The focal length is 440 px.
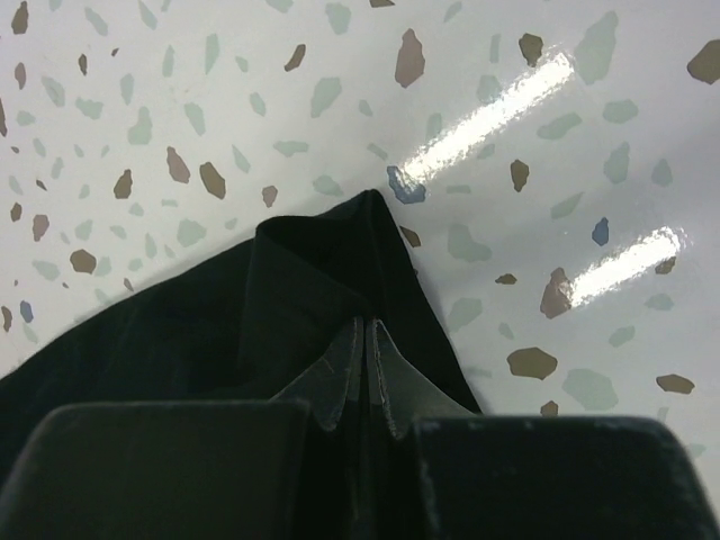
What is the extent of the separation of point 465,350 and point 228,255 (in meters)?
0.13

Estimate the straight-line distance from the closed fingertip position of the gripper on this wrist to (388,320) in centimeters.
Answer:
5.6

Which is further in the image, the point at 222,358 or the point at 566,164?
the point at 222,358

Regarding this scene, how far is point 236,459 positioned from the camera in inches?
1.25

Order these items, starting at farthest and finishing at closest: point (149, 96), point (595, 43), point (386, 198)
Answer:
point (149, 96)
point (386, 198)
point (595, 43)

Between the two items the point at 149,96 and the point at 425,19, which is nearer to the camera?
the point at 425,19

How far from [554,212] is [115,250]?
243mm

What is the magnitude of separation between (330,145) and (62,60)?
167 mm

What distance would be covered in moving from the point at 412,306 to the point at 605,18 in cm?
13.8

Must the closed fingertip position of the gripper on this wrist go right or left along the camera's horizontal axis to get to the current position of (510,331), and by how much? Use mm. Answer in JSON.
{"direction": "right", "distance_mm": 66}

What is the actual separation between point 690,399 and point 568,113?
13.1 centimetres

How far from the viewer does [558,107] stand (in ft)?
0.58

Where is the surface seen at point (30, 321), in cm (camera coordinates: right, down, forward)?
(-23.2, 3.0, 30.0)

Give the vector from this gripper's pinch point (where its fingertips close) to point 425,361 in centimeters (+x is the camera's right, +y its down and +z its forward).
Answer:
(2.8, 2.2, 6.1)

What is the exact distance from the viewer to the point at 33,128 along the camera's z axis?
10.29 inches

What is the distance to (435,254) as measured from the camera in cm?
20.5

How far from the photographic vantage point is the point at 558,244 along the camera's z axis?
188mm

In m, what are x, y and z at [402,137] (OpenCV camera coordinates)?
(0.015, -0.062, 0.197)

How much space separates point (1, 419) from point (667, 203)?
1.394 ft

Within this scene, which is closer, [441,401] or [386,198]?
[441,401]

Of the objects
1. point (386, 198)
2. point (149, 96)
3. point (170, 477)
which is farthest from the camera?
point (149, 96)

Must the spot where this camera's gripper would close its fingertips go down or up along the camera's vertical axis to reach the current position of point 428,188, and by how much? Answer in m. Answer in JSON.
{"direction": "up", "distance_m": 0.058}

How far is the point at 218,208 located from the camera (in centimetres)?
23.4

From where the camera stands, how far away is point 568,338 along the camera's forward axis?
19.5cm

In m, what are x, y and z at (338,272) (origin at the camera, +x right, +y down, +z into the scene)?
(-0.014, -0.002, 0.207)

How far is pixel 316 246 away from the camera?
0.20 metres

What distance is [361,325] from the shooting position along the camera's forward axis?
13.9 centimetres
